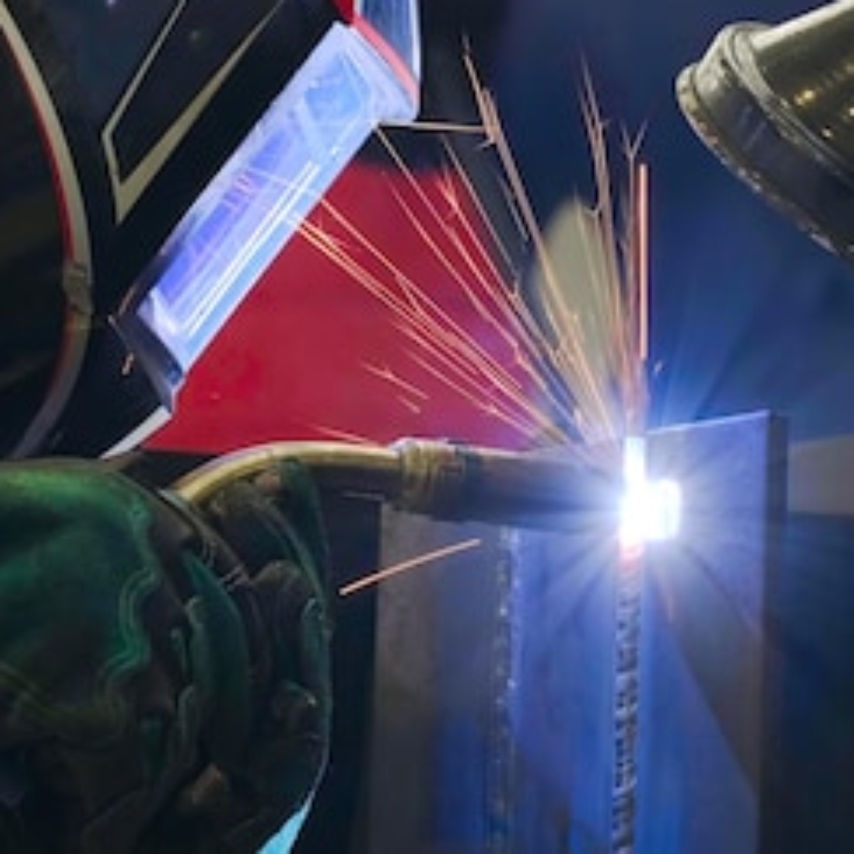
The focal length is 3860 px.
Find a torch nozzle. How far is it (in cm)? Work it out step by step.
Location: (439, 481)
Edges: (183, 477), (621, 495)
Size in the image = sqrt((621 - 183)^2 + (495 - 477)^2) = 438 px
True size: about 16.4 cm
Distance = focal length * true size / size in the image = 3860 * 16.4 / 438 = 144.5 cm
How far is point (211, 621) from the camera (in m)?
1.241
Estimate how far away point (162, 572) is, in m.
1.214
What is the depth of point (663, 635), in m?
1.578
